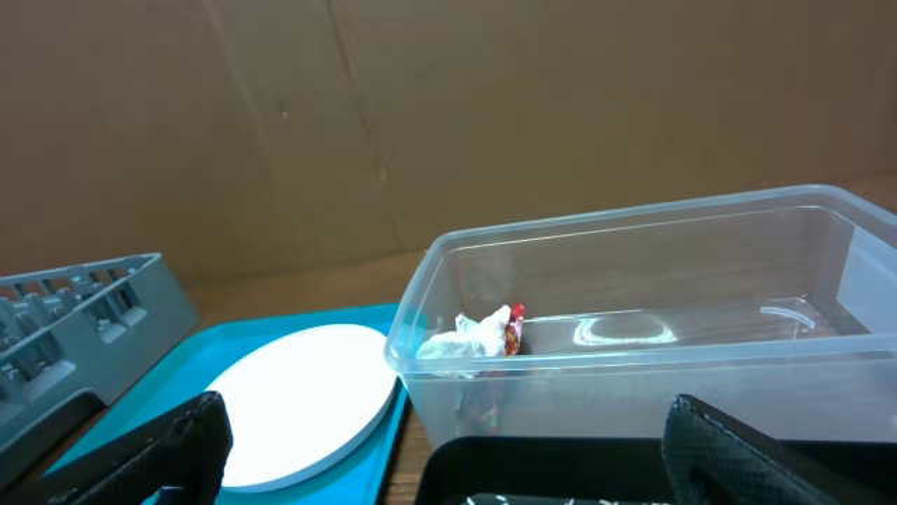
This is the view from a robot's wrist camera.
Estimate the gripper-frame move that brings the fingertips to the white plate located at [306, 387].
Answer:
Shift 12.8 cm to the left, 21.6 cm down and 25.4 cm forward.
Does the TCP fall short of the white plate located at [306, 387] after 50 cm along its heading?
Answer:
no
